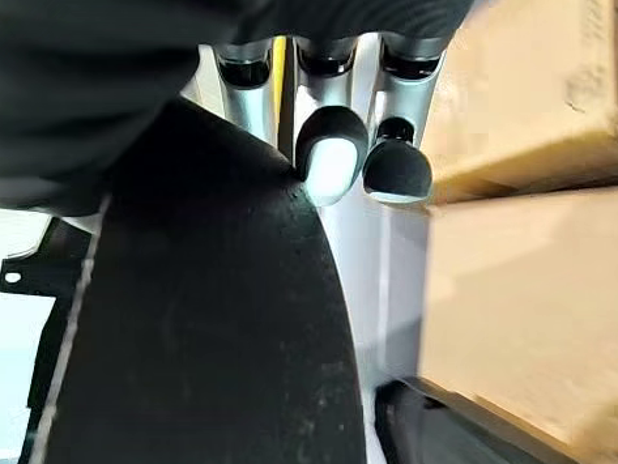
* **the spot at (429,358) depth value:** 46.2 cm
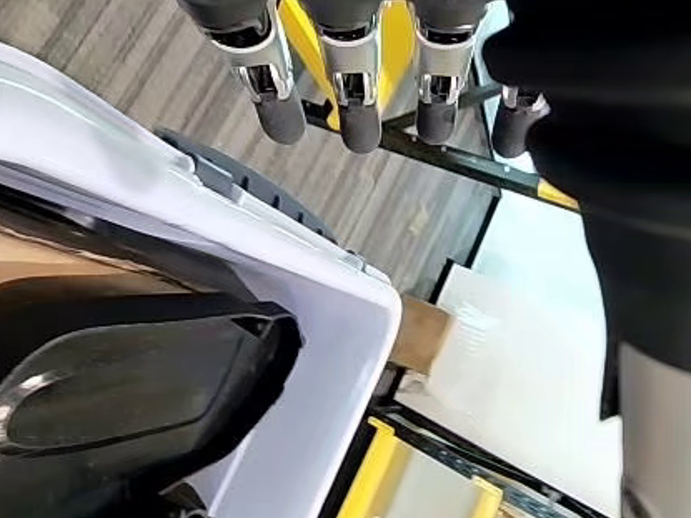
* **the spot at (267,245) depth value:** 23.1 cm
